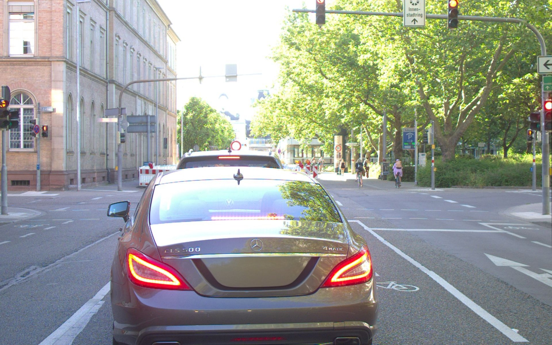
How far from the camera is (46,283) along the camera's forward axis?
12.3 m

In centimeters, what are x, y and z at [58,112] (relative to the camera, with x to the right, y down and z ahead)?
(-980, -256, 4481)

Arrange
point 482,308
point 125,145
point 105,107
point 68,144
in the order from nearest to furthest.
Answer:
point 482,308, point 68,144, point 105,107, point 125,145

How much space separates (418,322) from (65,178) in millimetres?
37117

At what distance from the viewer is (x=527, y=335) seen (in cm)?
856

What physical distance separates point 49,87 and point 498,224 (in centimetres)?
2684

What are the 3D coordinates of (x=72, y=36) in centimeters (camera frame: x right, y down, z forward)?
(-918, -595, 4474)

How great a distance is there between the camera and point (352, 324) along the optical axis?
6.14 m

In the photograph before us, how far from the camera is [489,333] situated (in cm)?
867

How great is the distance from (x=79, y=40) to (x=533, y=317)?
40200 mm

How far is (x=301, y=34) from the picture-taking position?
70.6 meters

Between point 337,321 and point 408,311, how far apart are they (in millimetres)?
3915

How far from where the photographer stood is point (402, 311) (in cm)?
985

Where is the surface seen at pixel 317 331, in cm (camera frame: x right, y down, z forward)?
(27, 101, 613)

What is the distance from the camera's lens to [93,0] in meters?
50.0

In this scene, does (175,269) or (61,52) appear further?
(61,52)

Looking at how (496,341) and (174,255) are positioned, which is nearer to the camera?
(174,255)

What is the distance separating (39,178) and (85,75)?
620 cm

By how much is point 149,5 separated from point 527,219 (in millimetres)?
48179

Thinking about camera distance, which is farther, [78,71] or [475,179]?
[475,179]

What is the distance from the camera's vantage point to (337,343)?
6097mm

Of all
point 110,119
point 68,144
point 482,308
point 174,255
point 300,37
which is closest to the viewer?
point 174,255

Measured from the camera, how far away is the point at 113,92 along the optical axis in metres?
56.2
